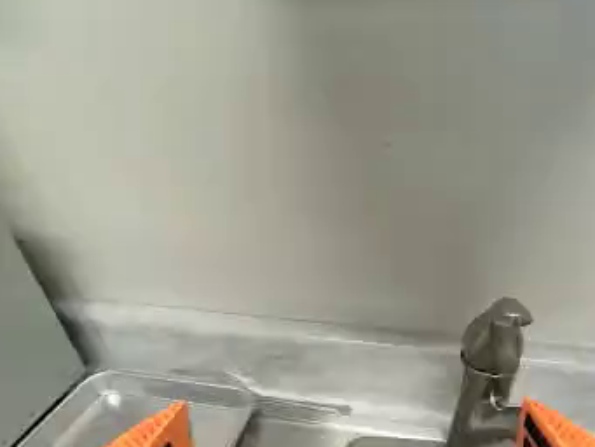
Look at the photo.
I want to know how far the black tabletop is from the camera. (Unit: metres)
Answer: I can't tell, because I don't see any black tabletop.
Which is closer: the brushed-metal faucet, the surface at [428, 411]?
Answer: It looks like the brushed-metal faucet is nearer.
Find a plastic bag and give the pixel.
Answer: No plastic bag in view, so I can't say.
